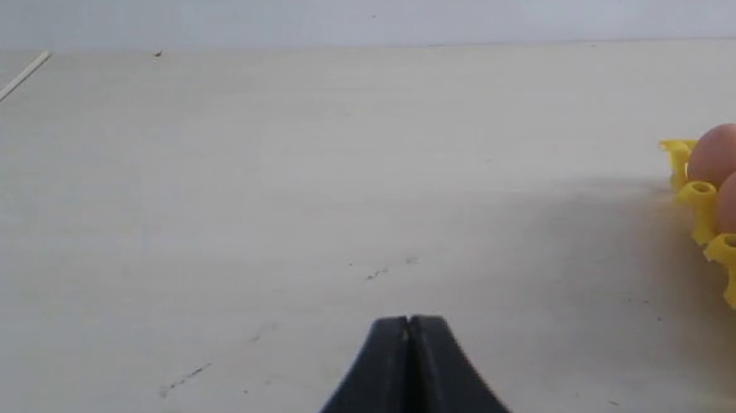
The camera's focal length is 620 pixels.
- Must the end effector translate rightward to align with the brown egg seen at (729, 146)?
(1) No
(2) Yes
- 2
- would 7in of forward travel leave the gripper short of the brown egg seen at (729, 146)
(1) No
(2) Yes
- 2
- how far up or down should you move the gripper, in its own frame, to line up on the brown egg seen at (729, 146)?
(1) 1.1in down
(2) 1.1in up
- 1
